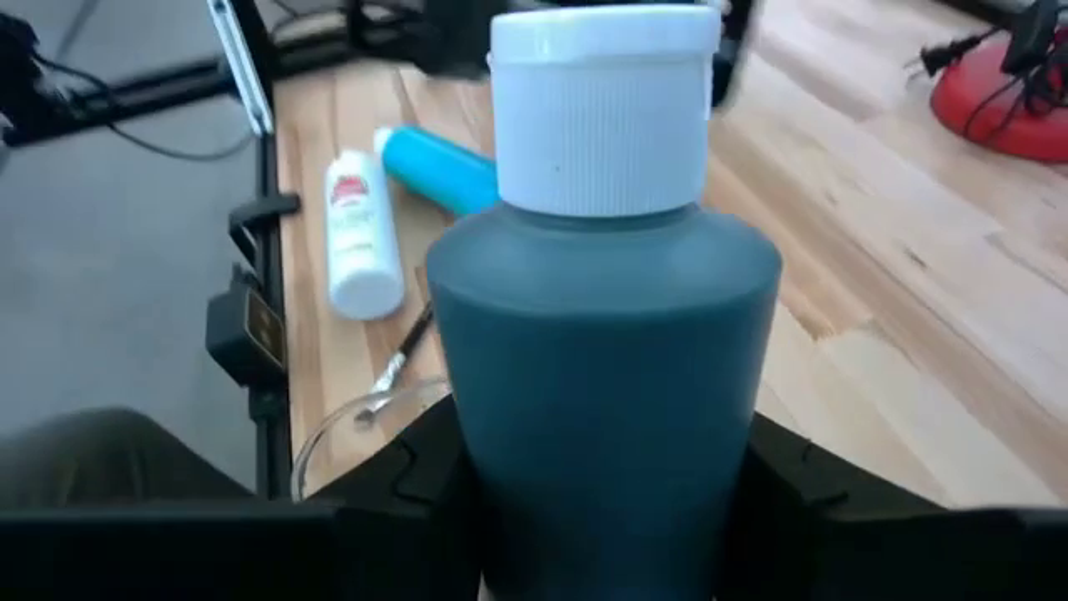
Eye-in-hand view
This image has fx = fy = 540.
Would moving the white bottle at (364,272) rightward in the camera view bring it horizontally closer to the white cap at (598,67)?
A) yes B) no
A

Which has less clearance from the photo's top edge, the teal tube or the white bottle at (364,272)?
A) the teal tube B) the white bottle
A

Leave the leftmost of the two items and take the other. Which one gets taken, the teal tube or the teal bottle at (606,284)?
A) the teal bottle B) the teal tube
A

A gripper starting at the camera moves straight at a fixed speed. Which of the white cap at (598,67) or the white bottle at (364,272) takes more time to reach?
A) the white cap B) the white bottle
B

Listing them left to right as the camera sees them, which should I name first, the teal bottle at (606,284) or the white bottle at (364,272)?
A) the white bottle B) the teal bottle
A

